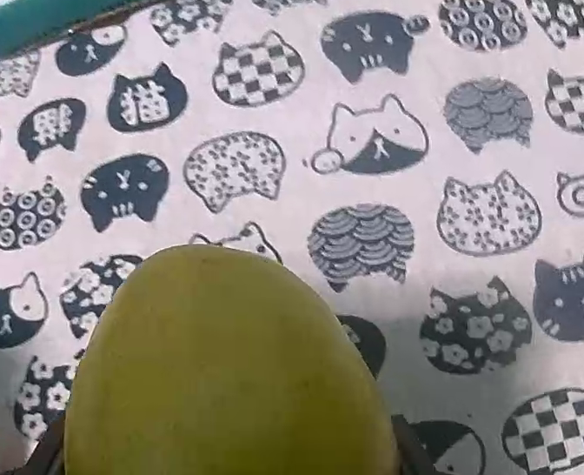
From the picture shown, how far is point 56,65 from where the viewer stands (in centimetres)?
24.9

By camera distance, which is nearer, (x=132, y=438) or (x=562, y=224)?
(x=132, y=438)

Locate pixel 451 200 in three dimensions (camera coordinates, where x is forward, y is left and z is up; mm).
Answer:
(208, -64, 15)

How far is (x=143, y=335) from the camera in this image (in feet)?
0.269

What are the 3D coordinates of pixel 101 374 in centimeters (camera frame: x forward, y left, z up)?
(8.2, 3.1, -2.2)

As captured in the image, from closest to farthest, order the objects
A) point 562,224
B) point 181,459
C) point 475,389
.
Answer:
point 181,459 < point 475,389 < point 562,224

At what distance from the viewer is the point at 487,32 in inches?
8.79

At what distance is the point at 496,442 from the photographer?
0.161 metres

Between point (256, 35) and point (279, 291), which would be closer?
point (279, 291)

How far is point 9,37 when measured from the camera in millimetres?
369

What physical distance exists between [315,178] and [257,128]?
36 millimetres

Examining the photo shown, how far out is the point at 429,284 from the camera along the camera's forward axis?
7.63 inches

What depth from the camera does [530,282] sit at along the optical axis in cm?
18.6

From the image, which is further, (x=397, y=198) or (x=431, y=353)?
(x=397, y=198)

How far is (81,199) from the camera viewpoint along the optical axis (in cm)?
22.7

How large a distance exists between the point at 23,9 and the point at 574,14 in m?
0.375

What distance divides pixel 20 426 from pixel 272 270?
0.150m

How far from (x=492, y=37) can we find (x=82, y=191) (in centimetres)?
20.0

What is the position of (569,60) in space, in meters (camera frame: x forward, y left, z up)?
(0.217, -0.131, 0.084)

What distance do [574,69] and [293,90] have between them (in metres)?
0.133

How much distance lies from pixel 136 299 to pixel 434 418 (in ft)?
0.397

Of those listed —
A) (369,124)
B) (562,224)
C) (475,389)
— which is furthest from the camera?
(369,124)

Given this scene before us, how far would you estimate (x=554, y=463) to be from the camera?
152 millimetres
